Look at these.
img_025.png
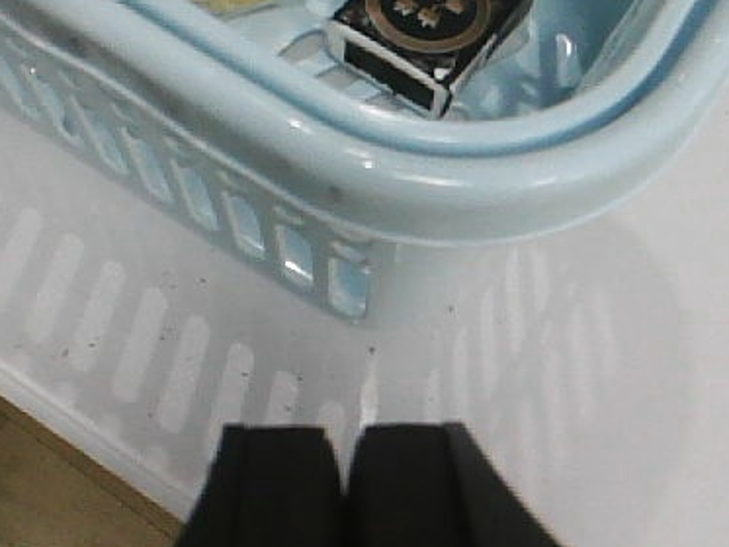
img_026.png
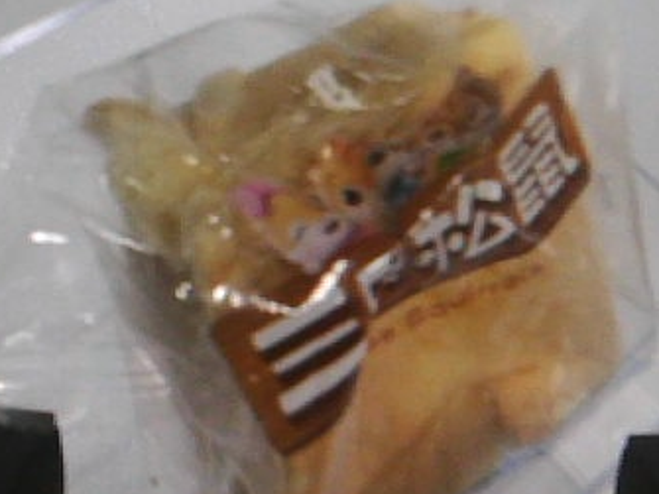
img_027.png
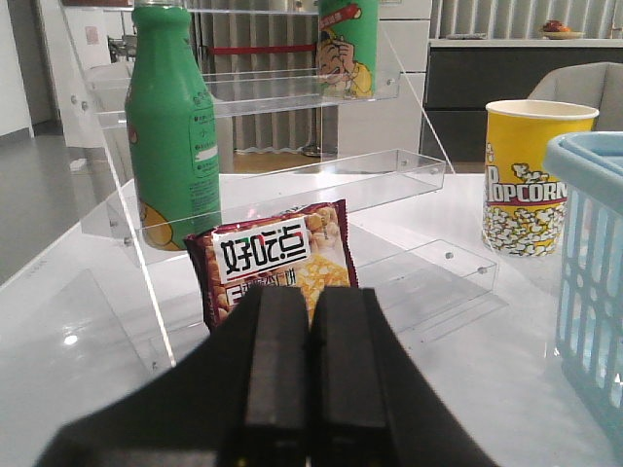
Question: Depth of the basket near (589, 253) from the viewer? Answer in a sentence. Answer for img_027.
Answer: From where the picture was taken, the basket near (589, 253) is about 33.5 centimetres away.

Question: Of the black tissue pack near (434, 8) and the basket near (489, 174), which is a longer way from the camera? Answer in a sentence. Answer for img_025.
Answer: From the camera's viewpoint, the farther of the black tissue pack near (434, 8) and the basket near (489, 174) is the black tissue pack.

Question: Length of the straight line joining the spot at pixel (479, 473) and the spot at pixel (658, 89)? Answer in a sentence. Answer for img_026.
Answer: From the spot at pixel (479, 473) to the spot at pixel (658, 89) it is 24.8 centimetres.

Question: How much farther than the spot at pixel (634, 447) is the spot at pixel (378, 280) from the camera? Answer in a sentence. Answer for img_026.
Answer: Subtracting the depth of the spot at pixel (634, 447) from that of the spot at pixel (378, 280) gives 2.3 centimetres.

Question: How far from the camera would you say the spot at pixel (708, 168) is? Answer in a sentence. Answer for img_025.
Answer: The depth at the spot at pixel (708, 168) is 38.4 centimetres.

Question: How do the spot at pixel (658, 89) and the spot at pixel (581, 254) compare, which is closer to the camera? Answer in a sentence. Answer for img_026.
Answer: Between the spot at pixel (581, 254) and the spot at pixel (658, 89), the nearer to the camera turns out to be the spot at pixel (581, 254).

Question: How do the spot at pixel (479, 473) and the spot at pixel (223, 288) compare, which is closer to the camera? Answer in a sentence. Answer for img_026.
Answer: Of the spot at pixel (223, 288) and the spot at pixel (479, 473), the one nearer the lens is the spot at pixel (223, 288).

